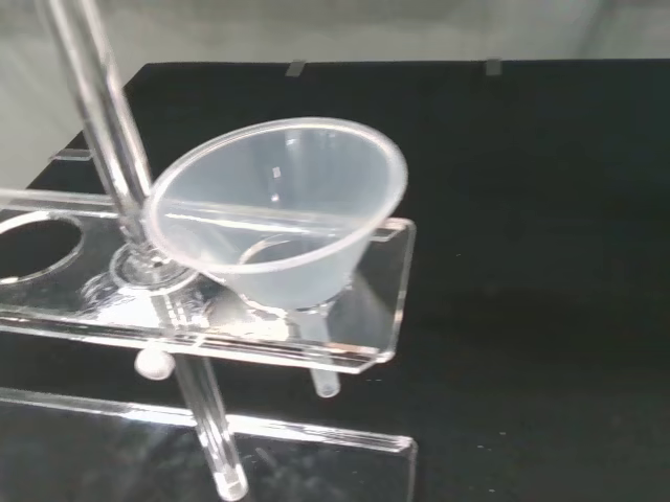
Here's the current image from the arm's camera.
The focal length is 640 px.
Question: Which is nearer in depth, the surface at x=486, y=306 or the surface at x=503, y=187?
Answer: The surface at x=486, y=306

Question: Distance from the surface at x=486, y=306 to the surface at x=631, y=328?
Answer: Around 9.7 cm

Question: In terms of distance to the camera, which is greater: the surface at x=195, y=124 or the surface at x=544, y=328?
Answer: The surface at x=195, y=124

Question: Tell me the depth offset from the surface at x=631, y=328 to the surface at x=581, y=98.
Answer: Around 25.7 cm

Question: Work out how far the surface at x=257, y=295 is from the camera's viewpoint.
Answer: Around 21.1 cm

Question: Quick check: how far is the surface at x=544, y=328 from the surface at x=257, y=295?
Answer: Around 29.5 cm

